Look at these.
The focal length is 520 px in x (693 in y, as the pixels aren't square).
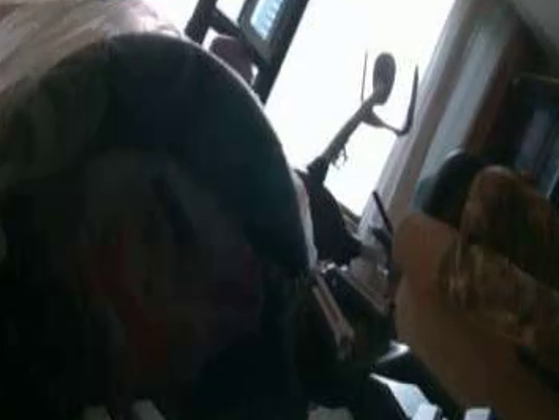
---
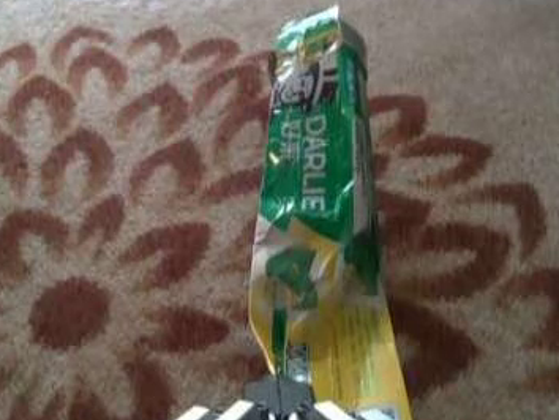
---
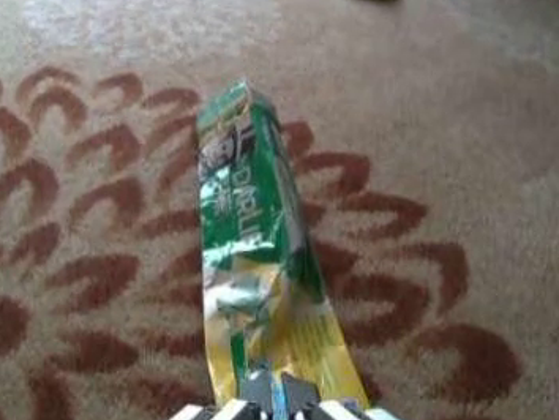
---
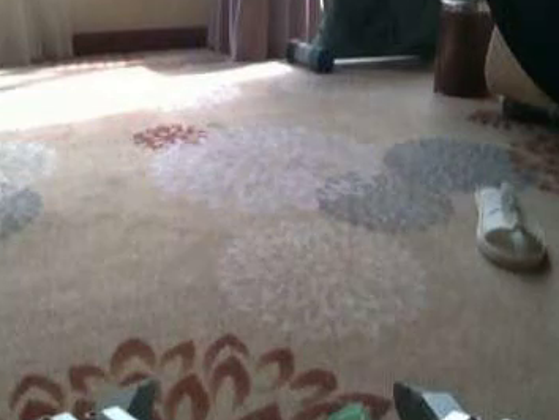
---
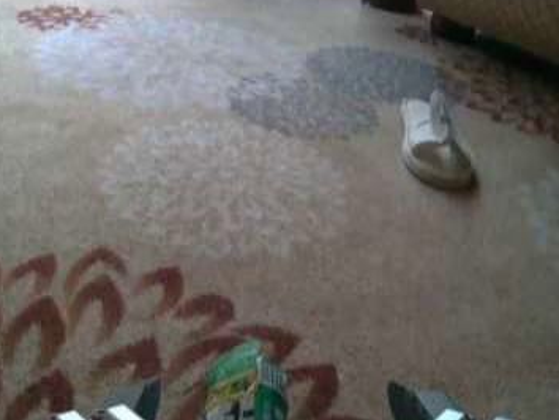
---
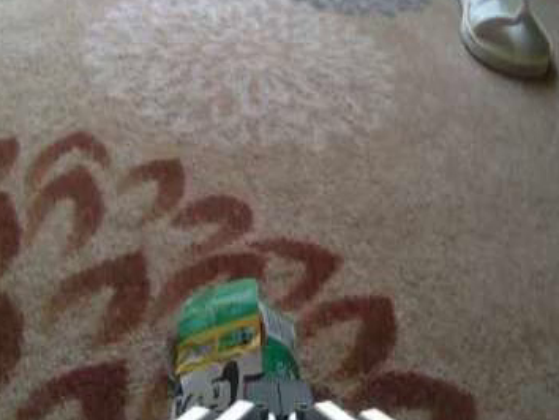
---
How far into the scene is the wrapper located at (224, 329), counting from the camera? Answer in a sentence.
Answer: The camera's distance to the wrapper located at (224, 329) comes out to 0.24 metres.
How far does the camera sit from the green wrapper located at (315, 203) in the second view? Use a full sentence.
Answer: The green wrapper located at (315, 203) in the second view lies at roughly 0.27 metres from the camera.
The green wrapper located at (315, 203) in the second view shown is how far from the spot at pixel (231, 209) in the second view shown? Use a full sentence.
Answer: A straight line from the spot at pixel (231, 209) in the second view shown to the green wrapper located at (315, 203) in the second view shown would be 0.06 metres long.
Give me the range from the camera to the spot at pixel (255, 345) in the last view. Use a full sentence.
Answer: The estimated depth of the spot at pixel (255, 345) in the last view from the camera is 0.23 metres.
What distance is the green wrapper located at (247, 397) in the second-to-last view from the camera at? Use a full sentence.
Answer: The green wrapper located at (247, 397) in the second-to-last view lies at roughly 0.34 metres from the camera.
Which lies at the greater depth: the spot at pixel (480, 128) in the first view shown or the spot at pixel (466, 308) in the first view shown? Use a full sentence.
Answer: Between the spot at pixel (480, 128) in the first view shown and the spot at pixel (466, 308) in the first view shown, the object deeper in the scene is the spot at pixel (480, 128) in the first view shown.
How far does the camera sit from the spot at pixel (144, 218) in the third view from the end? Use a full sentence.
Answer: The camera depth at the spot at pixel (144, 218) in the third view from the end is 0.98 metres.
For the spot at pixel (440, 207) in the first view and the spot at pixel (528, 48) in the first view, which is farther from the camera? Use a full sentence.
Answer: Of the spot at pixel (440, 207) in the first view and the spot at pixel (528, 48) in the first view, the one farther from the camera is the spot at pixel (528, 48) in the first view.
